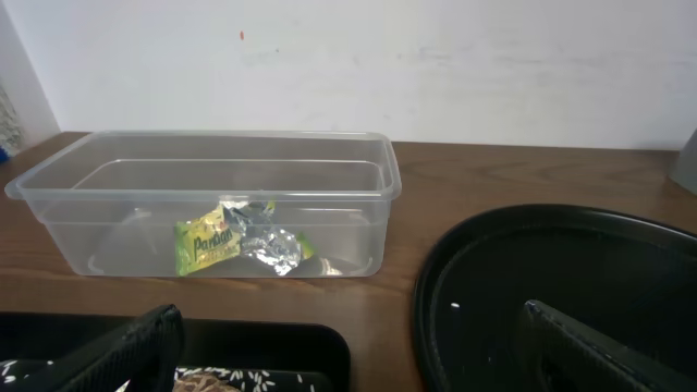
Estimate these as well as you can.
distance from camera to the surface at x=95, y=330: 24.2 cm
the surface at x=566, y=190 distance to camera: 48.1 cm
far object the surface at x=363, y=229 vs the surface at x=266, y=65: The surface at x=266, y=65
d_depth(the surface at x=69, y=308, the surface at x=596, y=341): 22.8 cm
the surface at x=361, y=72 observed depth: 55.9 cm
